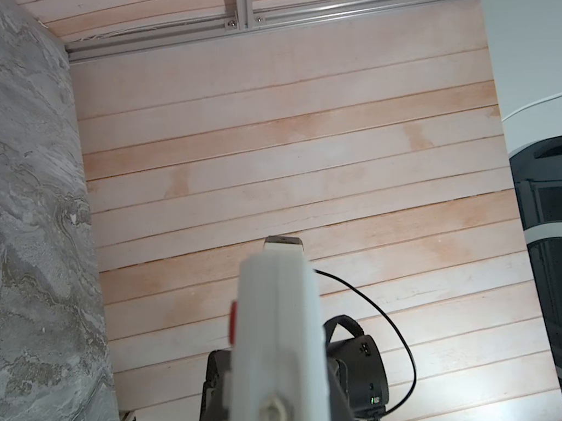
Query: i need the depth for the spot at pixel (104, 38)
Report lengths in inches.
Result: 29.4
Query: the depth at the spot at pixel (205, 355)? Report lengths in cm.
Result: 82.2
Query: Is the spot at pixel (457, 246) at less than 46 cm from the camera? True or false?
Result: false
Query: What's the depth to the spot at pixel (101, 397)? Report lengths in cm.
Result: 68.1
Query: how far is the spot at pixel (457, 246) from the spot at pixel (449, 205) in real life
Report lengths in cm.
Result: 8.8
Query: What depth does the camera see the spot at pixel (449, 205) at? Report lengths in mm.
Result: 850
